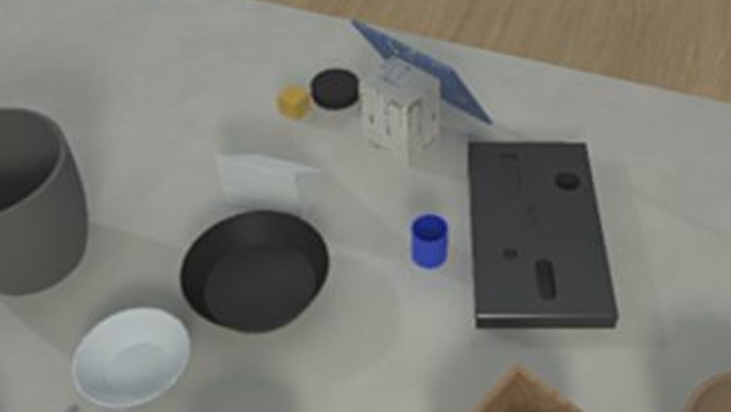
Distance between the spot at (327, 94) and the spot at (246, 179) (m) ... 0.157
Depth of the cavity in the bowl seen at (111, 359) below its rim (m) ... 0.020
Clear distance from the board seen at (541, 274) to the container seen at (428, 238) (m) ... 0.021
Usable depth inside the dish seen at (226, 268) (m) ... 0.027
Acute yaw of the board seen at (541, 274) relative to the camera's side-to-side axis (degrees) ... 87
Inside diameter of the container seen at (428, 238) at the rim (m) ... 0.030
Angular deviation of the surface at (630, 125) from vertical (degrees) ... 90
